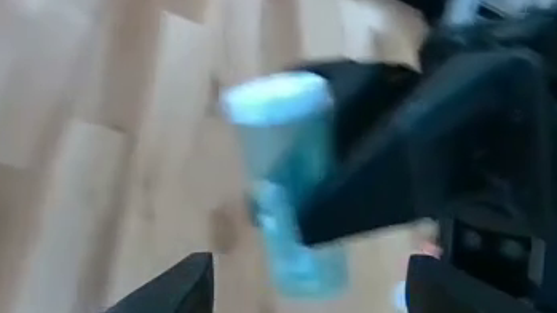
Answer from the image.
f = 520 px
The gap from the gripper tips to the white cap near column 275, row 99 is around 4.7 centimeters.
